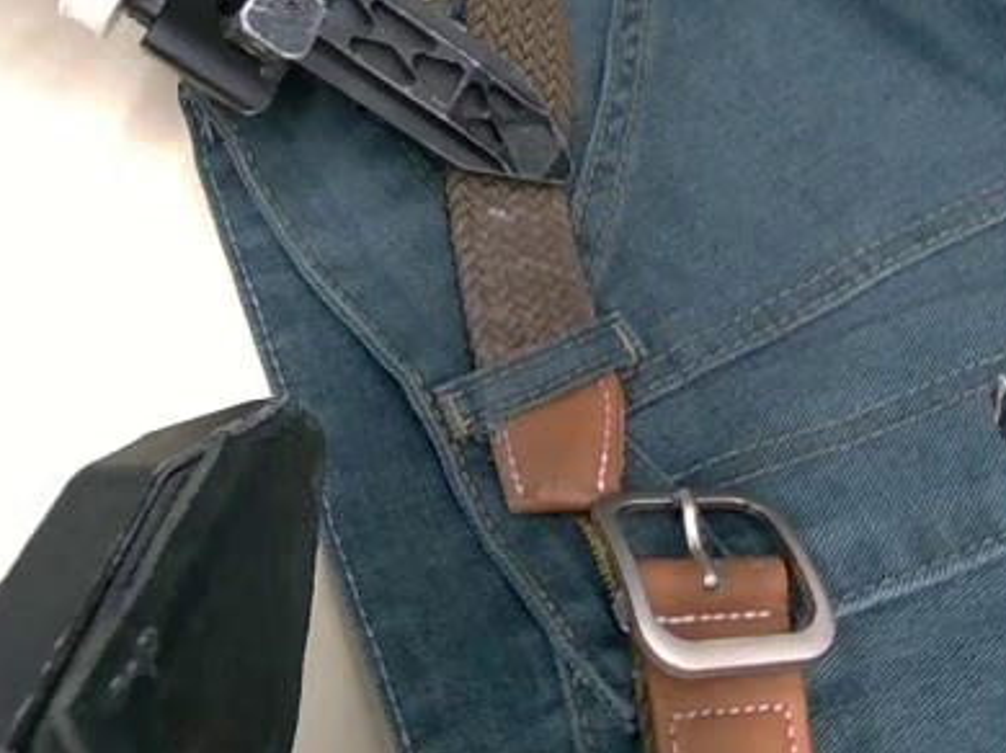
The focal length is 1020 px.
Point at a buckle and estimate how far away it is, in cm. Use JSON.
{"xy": [731, 656], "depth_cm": 19.2}
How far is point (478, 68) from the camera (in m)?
0.229
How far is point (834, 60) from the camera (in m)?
0.289
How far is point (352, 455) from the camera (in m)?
0.230
